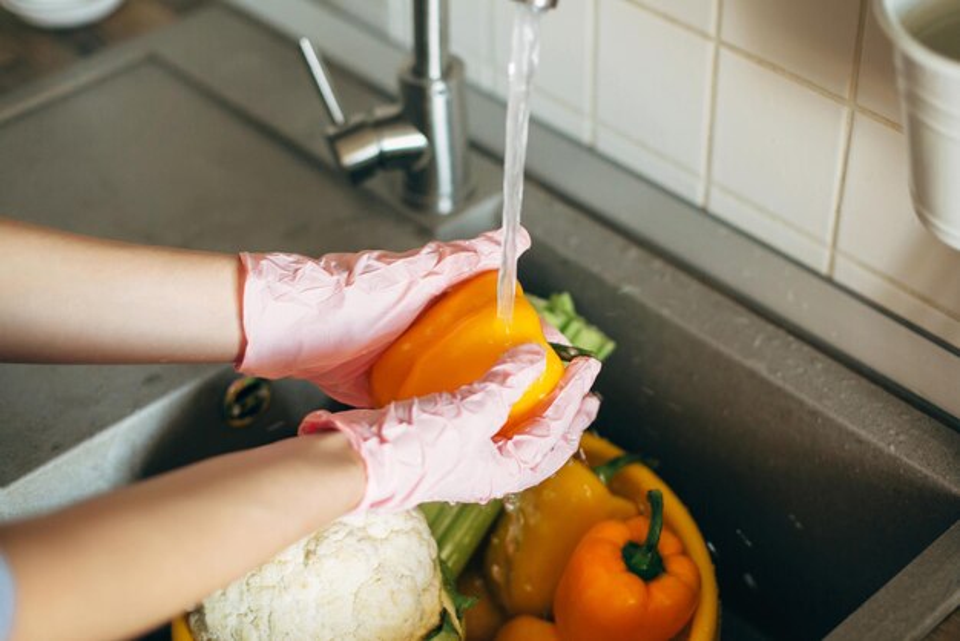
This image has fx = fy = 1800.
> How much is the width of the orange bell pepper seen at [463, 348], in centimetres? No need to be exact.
10
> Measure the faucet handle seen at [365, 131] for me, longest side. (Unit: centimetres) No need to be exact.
12
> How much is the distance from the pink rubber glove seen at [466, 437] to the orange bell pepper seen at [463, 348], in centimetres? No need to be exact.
9
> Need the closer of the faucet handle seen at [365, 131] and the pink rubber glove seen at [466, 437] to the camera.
pink rubber glove
